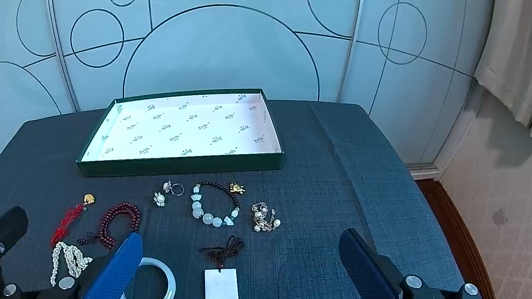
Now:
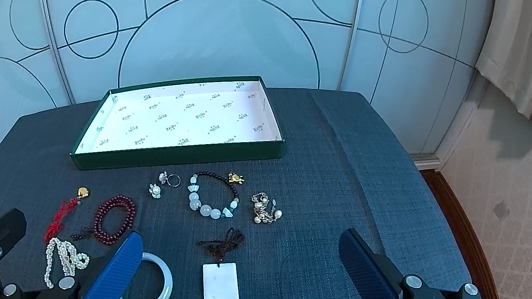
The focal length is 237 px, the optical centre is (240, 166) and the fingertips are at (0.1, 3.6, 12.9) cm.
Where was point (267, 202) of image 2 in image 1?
[267, 211]
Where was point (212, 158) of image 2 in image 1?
[214, 169]
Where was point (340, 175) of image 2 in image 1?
[337, 186]
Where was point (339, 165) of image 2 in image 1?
[336, 176]
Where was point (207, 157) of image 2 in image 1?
[209, 168]
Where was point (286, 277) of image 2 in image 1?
[284, 282]
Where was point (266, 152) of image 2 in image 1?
[266, 163]
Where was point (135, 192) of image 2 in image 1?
[140, 199]
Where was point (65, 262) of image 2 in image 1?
[71, 266]
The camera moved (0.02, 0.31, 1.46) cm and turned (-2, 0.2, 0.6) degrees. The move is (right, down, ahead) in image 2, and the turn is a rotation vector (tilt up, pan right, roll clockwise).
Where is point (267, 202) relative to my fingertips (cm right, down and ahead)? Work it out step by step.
Same point in image 1: (267, 211)
Lens distortion: small
Without the rotation = (267, 211) rotated by (2, -0.2, -0.6) degrees = (266, 202)
Parallax in x = 266 − 267 = -1 px, too small to triangulate
Estimated depth ≈ 29.1 cm
Right of the camera = (x − centre x) × depth ÷ focal length = (267 − 240) × 29.1 ÷ 237 = 3.3 cm
Down from the camera = (y − centre y) × depth ÷ focal length = (202 − 166) × 29.1 ÷ 237 = 4.4 cm
From the fingertips = (right, down, depth) − fingertips = (3.3, 4.4, 29.1) − (0.1, 3.6, 12.9) = (3.2, 0.8, 16.2) cm
Between the fingers? no
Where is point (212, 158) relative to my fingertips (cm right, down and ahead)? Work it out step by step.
Same point in image 1: (214, 169)
Lens distortion: small
Without the rotation = (214, 169) rotated by (2, -0.2, -0.6) degrees = (213, 161)
Parallax in y = 161 − 158 = 3 px, too small to triangulate
Estimated depth ≈ 33.5 cm
Right of the camera = (x − centre x) × depth ÷ focal length = (212 − 240) × 33.5 ÷ 237 = -4.0 cm
Down from the camera = (y − centre y) × depth ÷ focal length = (158 − 166) × 33.5 ÷ 237 = -1.1 cm
From the fingertips = (right, down, depth) − fingertips = (-4.0, -1.1, 33.5) − (0.1, 3.6, 12.9) = (-4.1, -4.7, 20.6) cm
Between the fingers? no
